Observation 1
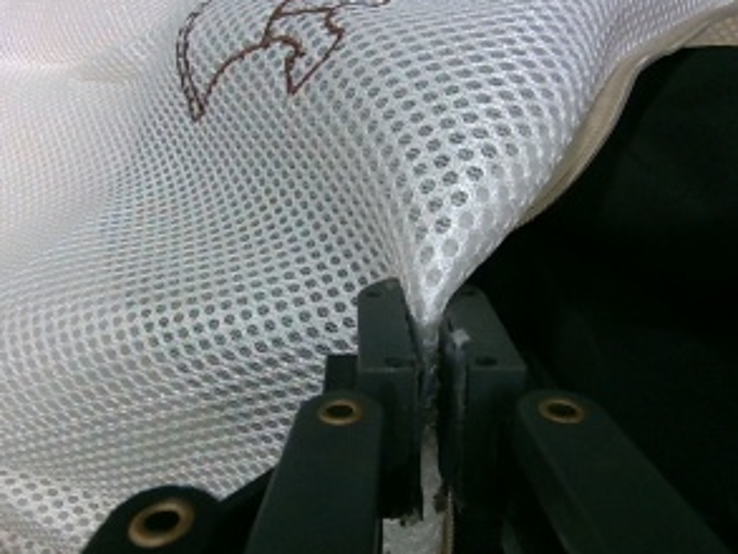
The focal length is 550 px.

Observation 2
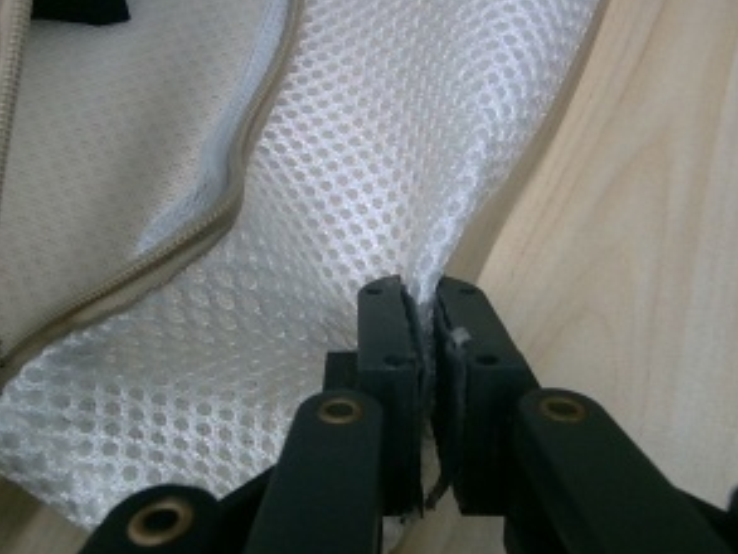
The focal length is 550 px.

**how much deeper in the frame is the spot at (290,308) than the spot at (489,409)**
24 millimetres

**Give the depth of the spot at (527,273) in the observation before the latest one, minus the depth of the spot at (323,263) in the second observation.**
109 millimetres

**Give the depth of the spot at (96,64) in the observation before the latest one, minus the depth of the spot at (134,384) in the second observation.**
197 millimetres

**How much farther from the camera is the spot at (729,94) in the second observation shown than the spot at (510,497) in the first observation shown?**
54 millimetres

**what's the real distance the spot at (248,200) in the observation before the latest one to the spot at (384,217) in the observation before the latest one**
68 millimetres

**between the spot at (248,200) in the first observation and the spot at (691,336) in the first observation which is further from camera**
The spot at (691,336) in the first observation

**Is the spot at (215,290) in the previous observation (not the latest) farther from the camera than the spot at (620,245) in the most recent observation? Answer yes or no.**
Yes

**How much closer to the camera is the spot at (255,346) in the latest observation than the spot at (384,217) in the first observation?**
22 millimetres

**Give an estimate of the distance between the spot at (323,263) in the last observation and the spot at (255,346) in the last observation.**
19 millimetres

